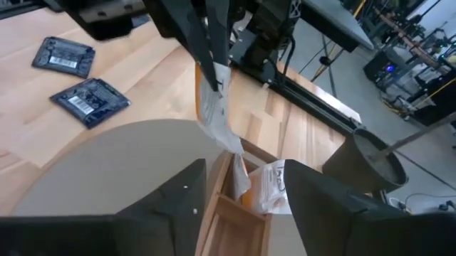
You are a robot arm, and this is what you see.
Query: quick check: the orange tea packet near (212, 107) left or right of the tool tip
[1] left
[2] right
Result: [1]
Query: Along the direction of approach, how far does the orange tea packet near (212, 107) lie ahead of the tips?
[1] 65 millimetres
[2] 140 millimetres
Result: [1]
